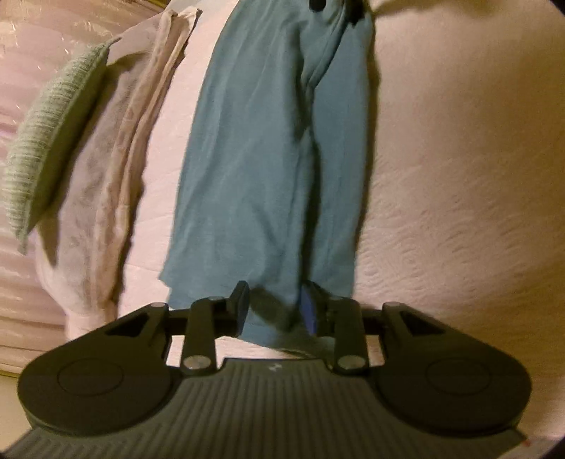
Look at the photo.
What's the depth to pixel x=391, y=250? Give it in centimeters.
12.3 centimeters
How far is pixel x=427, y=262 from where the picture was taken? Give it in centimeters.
10.8 centimeters
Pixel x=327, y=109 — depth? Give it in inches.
6.3 inches
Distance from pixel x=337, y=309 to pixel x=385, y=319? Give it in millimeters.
19 millimeters
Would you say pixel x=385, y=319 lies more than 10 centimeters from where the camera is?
no
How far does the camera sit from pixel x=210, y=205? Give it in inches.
8.6 inches
